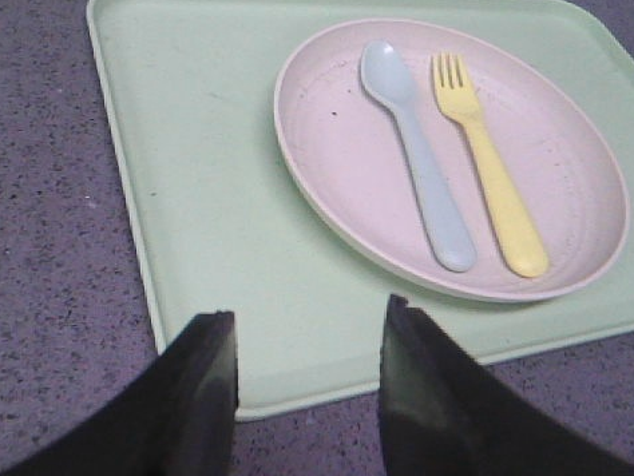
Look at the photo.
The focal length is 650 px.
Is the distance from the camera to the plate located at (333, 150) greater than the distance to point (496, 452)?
yes
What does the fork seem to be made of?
It looks like plastic.
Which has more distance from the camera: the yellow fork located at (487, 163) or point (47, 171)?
the yellow fork located at (487, 163)
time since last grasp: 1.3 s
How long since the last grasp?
1.3 seconds
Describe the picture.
A pale blue spoon and a yellow fork lie on a pink plate in a light green tray on a dark speckled surface, with dark gripper fingers at the bottom edge.
